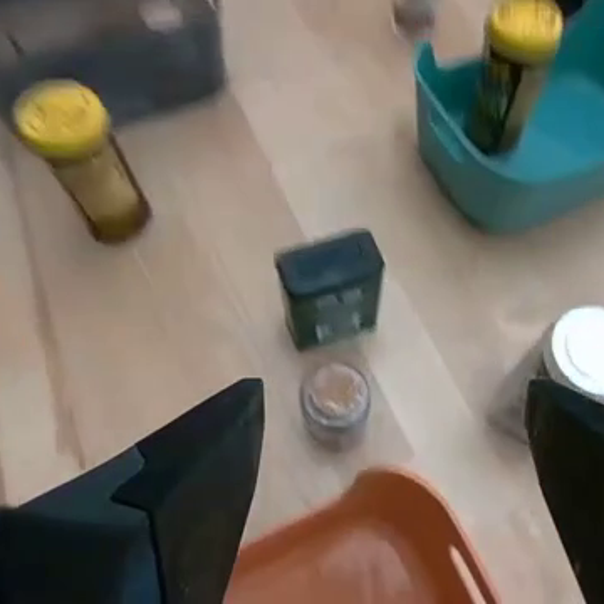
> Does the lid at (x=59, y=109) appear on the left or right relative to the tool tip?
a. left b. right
a. left
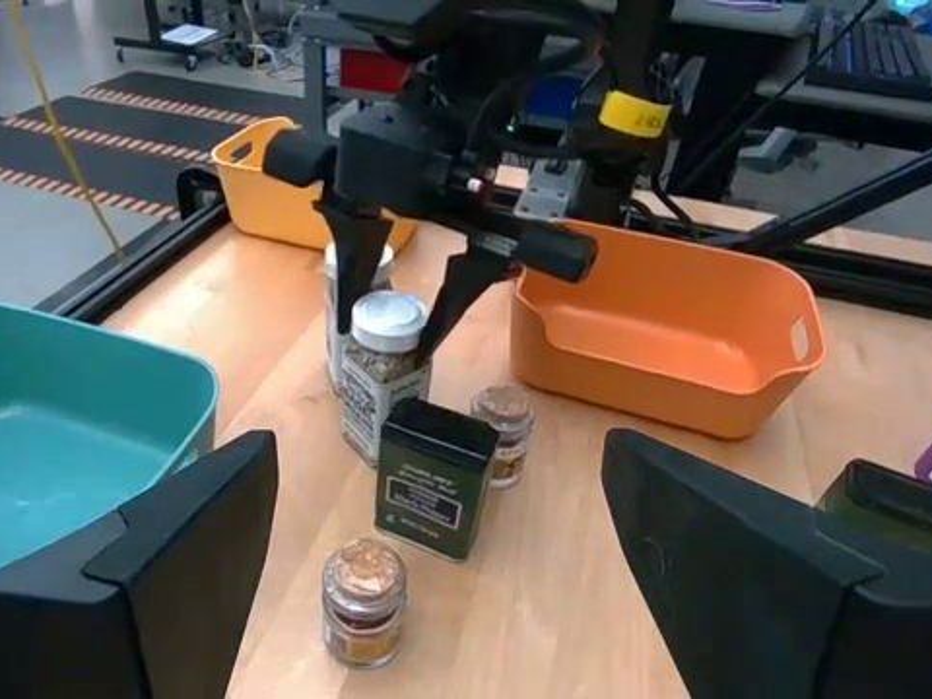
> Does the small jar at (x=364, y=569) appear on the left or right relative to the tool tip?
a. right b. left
b. left
